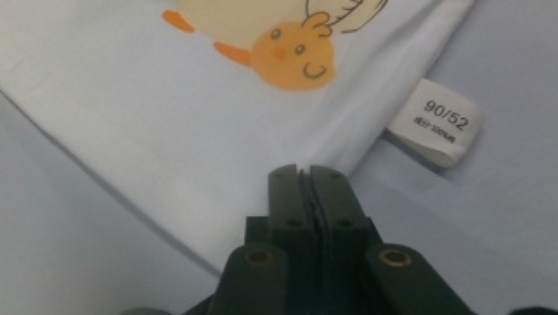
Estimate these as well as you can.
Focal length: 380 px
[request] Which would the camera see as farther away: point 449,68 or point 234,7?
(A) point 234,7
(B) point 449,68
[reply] (A) point 234,7
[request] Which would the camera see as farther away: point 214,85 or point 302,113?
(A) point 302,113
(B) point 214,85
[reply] (B) point 214,85
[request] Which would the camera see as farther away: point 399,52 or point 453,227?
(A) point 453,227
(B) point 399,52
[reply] (B) point 399,52
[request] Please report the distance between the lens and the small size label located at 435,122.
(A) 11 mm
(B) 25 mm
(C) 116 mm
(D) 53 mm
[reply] (C) 116 mm
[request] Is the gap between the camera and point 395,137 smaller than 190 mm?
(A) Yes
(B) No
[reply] (A) Yes
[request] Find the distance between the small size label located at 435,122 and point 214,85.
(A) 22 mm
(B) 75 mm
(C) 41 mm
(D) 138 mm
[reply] (B) 75 mm
